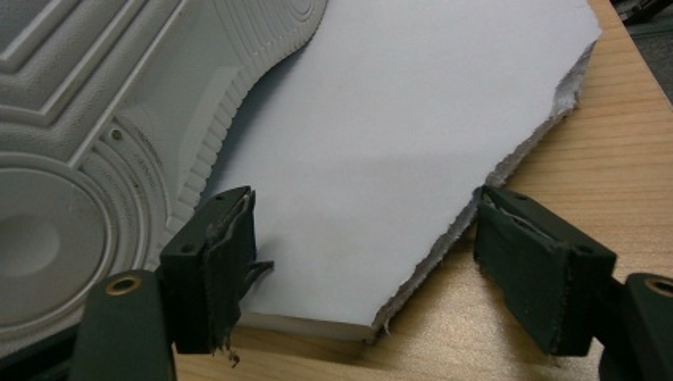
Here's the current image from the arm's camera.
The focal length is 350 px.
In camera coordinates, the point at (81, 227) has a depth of 3 in.
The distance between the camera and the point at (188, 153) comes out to 4 in.
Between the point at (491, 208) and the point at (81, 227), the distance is 4 in.
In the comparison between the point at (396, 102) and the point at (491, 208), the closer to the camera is the point at (491, 208).
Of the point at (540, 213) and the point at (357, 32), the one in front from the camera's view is the point at (540, 213).
